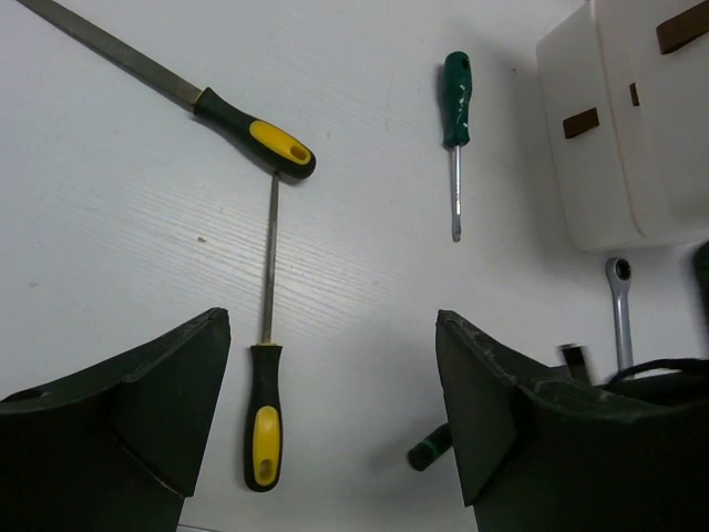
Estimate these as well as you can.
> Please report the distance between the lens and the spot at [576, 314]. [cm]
49 centimeters.
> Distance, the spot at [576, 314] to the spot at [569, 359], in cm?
24 centimeters.
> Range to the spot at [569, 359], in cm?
28 centimeters.
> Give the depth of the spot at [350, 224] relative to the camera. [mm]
401 millimeters.
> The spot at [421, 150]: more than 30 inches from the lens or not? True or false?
False.
